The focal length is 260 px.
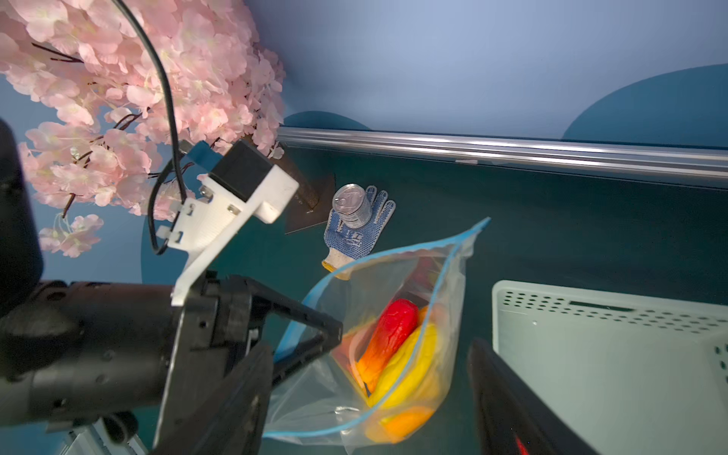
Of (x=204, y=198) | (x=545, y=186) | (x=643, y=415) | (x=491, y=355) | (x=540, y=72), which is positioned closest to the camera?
(x=491, y=355)

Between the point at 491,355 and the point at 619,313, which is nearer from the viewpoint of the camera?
the point at 491,355

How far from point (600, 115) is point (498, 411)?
504mm

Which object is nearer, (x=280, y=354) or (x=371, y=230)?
(x=280, y=354)

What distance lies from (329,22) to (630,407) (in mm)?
675

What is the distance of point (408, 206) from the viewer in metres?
0.579

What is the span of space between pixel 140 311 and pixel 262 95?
377mm

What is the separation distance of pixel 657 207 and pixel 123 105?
83.1 cm

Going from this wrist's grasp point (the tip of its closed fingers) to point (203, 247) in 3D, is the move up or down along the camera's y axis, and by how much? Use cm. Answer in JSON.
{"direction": "up", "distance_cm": 3.2}

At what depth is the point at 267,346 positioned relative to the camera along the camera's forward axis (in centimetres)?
9.3

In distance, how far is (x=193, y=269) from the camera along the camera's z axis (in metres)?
0.134

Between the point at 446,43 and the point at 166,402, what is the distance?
1.610ft

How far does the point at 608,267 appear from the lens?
1.309ft

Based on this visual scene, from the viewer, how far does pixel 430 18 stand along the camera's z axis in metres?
0.385

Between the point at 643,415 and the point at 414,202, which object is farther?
the point at 414,202

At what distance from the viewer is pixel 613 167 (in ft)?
1.319

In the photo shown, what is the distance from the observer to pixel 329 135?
66.8 cm

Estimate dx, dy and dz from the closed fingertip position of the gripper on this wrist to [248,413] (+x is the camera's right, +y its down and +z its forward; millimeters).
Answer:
(-37, 8, -15)

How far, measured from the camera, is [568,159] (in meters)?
0.431

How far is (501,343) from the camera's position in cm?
38.7

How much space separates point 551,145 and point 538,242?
161mm

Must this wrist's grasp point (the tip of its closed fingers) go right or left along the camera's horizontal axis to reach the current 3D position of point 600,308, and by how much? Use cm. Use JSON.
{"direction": "right", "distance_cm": 31.0}

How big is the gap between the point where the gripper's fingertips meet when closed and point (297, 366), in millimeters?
93

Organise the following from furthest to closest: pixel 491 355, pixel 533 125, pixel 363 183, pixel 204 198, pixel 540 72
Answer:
pixel 363 183
pixel 533 125
pixel 540 72
pixel 204 198
pixel 491 355

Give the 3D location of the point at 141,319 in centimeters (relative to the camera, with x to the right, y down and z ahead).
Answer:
(-10.8, 4.8, 12.4)

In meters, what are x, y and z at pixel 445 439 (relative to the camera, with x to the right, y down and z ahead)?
(0.114, 0.295, 0.356)

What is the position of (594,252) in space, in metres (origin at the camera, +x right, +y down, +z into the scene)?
(0.375, 0.060, 0.415)
